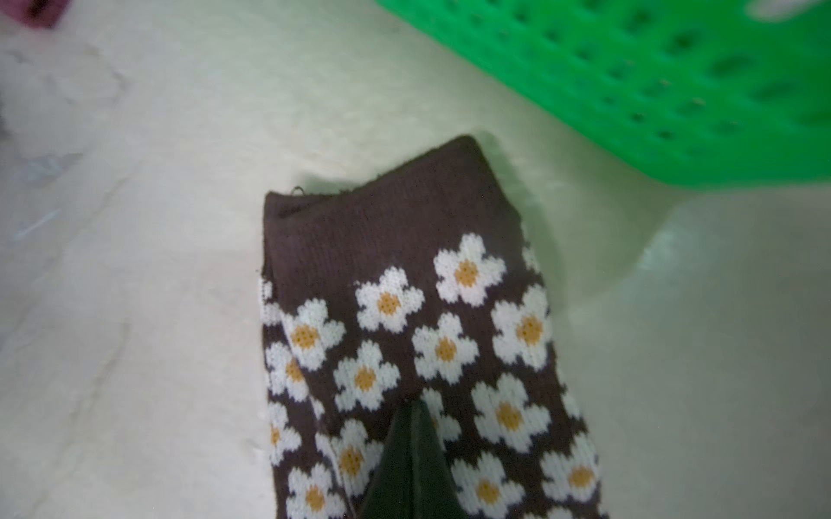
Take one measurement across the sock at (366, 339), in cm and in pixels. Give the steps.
True span ~ 9.4 cm
Edge pixels: (266, 348), (551, 325)
Apparent span = sqrt((551 - 266)**2 + (348 - 325)**2) = 286 px
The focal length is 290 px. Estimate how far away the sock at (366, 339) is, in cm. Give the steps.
Distance = focal length * true span / apparent span = 290 * 9.4 / 286 = 9.5 cm
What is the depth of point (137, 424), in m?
0.11
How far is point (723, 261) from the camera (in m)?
0.10
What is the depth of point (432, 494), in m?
0.06
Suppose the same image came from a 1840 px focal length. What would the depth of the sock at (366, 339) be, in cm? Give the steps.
Distance = focal length * true span / apparent span = 1840 * 9.4 / 286 = 60.5 cm
